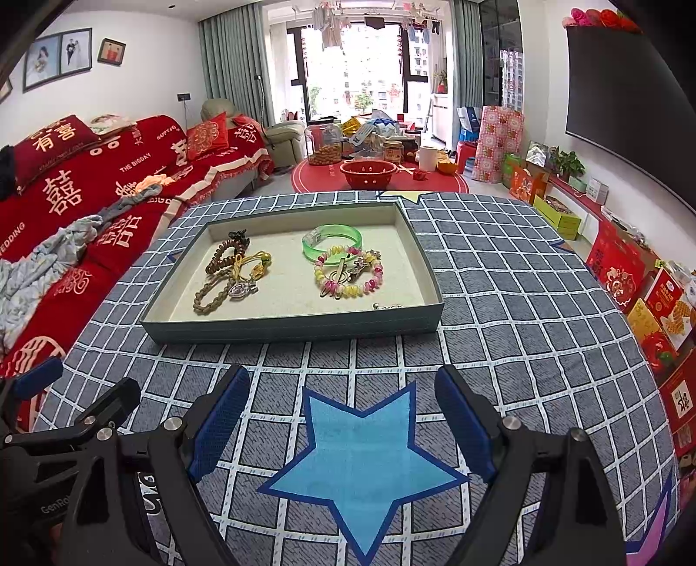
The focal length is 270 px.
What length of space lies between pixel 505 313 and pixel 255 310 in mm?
255

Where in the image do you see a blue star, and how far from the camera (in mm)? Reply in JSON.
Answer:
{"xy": [363, 457], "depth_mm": 155}

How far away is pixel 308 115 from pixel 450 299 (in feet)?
15.767

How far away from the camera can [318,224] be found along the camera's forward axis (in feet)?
1.227

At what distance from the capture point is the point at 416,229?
0.366 m

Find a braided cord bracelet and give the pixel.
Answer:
(212, 291)

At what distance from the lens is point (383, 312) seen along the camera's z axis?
0.680 feet

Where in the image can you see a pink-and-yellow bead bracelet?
(349, 271)

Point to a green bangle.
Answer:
(332, 240)

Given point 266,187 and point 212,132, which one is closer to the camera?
point 212,132

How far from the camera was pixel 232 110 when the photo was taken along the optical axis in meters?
2.172

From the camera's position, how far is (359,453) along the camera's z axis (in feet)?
0.516

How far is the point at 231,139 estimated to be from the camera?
1747 mm

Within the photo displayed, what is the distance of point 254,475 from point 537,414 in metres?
0.217

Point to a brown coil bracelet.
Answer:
(227, 254)

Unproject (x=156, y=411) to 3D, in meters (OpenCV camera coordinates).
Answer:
(-0.162, 0.101, 0.180)

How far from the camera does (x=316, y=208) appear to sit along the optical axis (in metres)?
0.363

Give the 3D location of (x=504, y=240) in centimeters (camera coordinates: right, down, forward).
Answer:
(24.3, -8.4, 33.8)

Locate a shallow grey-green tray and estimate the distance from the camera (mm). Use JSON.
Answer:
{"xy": [291, 325], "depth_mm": 214}

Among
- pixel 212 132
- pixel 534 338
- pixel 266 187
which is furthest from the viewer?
pixel 266 187

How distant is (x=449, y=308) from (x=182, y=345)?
10.72 inches

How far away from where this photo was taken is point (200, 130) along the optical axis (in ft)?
5.428

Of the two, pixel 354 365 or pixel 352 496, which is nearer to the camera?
pixel 352 496
